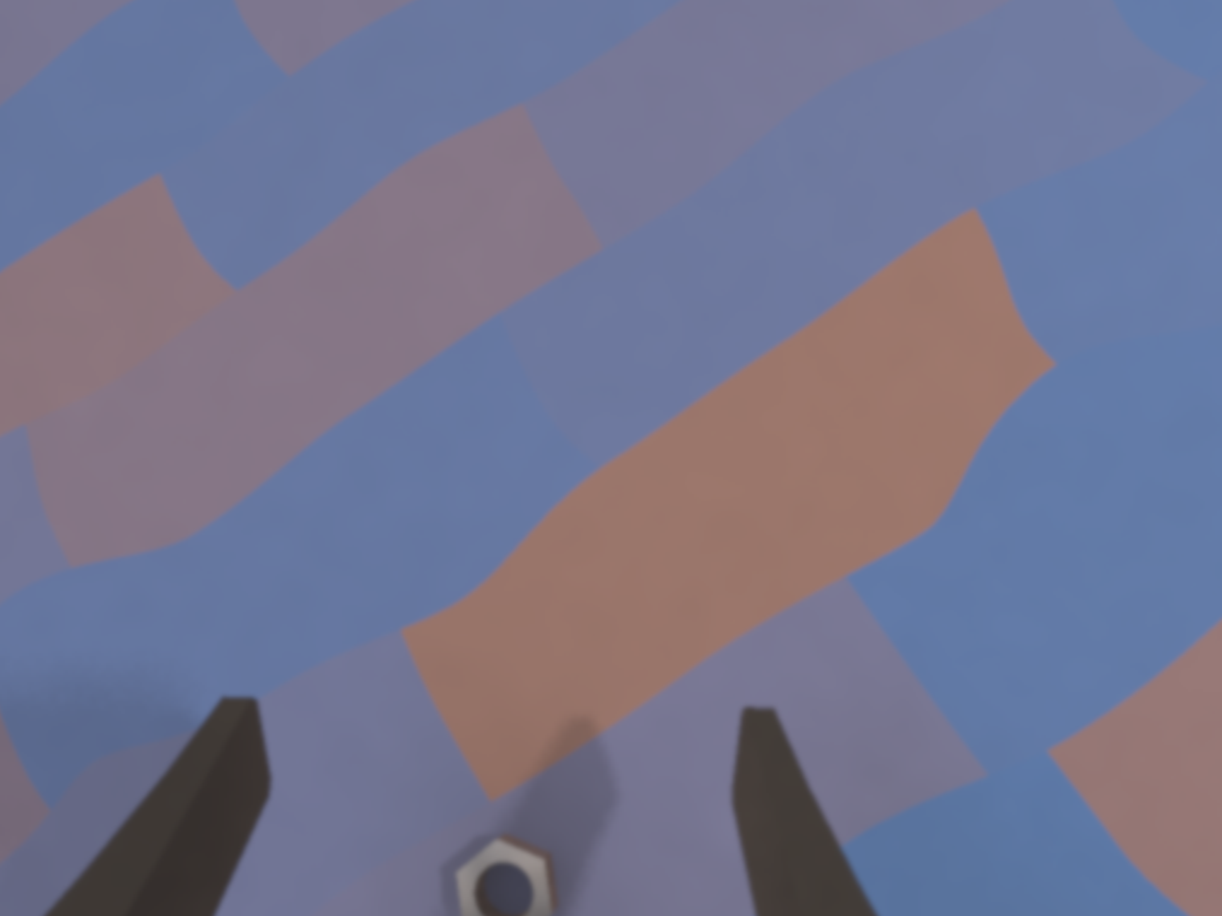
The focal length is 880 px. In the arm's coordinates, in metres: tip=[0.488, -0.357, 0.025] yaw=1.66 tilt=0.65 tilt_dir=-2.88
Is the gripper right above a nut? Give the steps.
Nut: pixel (483, 907)
Spot straight below the gripper: (550, 736)
Gap right in the picture ≈ -0.012 m
Gap up in the picture ≈ -0.030 m
Picture right, in the arm's axes = (cos(yaw), sin(yaw)) = (cos(1.66), sin(1.66)) = (-0.089, 0.996)
Picture up, in the arm's axes = (-sin(yaw), cos(yaw)) = (-0.996, -0.089)
Move = gap right × picture right + gap up × picture up = -0.012 × (-0.089, 0.996) + (-0.030) × (-0.996, -0.089) = (0.031, -0.009) m
New position = tip + move = (0.488, -0.357) + (0.031, -0.009) = (0.519, -0.366) m
Distance to move = √(0.031² + (-0.009)²) = 0.032 m
Lined up (within 0.02 m)? 0.032 ≥ 0.02, so no
